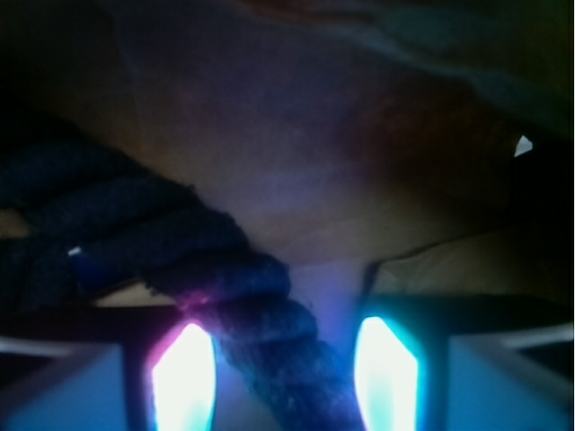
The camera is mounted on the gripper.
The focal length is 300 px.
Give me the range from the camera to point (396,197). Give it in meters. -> 0.073 m
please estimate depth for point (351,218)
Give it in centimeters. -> 7.3 cm
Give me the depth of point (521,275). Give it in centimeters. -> 7.4 cm
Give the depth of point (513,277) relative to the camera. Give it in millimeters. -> 75 mm
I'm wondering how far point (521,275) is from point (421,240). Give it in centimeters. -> 2.9 cm
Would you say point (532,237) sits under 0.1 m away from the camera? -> yes
